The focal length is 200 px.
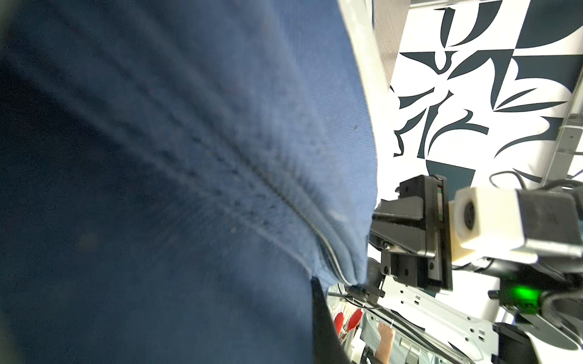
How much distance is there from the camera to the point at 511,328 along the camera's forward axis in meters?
0.344

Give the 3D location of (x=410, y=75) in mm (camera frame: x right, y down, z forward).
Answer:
(395, -325, 714)

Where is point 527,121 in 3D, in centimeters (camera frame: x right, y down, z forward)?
(63.6, -13.7, 56.2)

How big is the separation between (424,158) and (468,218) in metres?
0.659

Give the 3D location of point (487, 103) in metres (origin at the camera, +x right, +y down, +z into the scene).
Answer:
(0.566, -0.199, 0.607)

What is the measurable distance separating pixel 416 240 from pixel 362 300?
1.216 feet

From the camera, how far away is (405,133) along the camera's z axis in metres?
0.727

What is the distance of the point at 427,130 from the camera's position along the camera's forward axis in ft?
2.264

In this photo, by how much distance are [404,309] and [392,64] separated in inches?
25.50

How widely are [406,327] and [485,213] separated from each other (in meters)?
0.753

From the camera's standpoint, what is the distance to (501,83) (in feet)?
1.934

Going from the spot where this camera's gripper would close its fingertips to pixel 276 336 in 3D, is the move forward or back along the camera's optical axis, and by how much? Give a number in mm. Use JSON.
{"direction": "back", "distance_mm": 34}

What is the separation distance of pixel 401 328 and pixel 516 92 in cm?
74.9

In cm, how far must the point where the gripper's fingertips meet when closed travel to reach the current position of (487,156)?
77.5

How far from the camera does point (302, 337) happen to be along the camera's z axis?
6.2 cm

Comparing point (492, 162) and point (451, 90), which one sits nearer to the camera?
point (492, 162)

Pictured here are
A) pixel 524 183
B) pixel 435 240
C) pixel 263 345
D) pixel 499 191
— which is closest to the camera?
pixel 263 345

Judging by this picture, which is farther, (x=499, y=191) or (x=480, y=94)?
(x=480, y=94)

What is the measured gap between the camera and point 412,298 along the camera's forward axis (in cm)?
40.5

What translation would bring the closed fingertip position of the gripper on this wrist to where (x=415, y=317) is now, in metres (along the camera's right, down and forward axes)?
(0.232, 0.212, 0.306)

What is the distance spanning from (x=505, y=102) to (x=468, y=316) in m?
0.564

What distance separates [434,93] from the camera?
67.9 cm

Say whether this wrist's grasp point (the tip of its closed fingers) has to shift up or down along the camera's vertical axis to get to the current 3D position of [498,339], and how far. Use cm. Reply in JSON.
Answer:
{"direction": "down", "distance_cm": 20.8}

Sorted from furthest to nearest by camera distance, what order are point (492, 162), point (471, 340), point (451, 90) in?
point (451, 90) → point (492, 162) → point (471, 340)

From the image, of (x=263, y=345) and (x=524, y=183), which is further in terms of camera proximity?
(x=524, y=183)

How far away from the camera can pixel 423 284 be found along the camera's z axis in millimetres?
186

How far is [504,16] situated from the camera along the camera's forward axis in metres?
0.583
